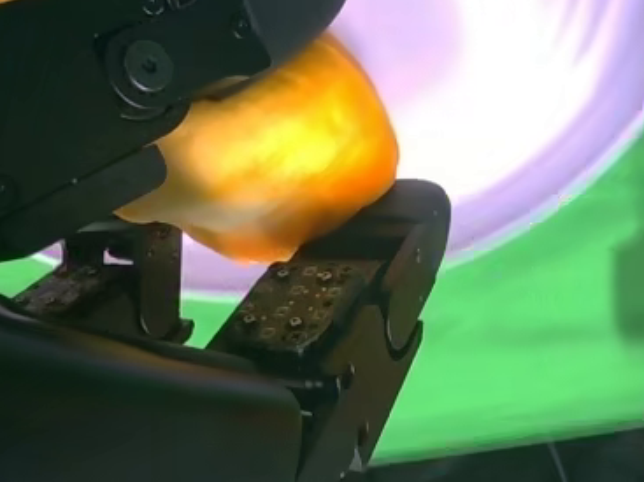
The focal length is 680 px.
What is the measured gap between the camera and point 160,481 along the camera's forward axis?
6.3 cm

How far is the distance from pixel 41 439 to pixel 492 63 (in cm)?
15.1

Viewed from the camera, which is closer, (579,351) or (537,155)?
(537,155)

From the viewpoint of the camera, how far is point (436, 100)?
0.183 m

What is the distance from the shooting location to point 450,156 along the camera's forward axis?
0.195 metres

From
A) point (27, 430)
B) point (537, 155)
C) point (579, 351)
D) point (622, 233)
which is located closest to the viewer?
point (27, 430)

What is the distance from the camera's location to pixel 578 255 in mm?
267

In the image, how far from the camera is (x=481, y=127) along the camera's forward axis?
18.9 cm

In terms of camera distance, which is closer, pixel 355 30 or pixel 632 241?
pixel 355 30

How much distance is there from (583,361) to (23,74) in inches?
13.28

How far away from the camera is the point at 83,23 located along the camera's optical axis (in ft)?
0.244

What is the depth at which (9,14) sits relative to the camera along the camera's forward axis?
0.228 feet

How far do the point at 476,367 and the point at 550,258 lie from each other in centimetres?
10.0

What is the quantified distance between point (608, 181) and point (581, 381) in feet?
0.598

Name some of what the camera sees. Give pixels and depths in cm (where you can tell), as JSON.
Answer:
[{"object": "plate", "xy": [569, 13], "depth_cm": 16.4}, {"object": "bread", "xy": [271, 153]}]

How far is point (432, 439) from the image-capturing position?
17.11 inches

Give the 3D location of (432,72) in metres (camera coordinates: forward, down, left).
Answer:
(0.176, -0.044, -0.029)

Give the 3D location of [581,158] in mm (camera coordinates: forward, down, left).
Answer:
(187, -23, -71)
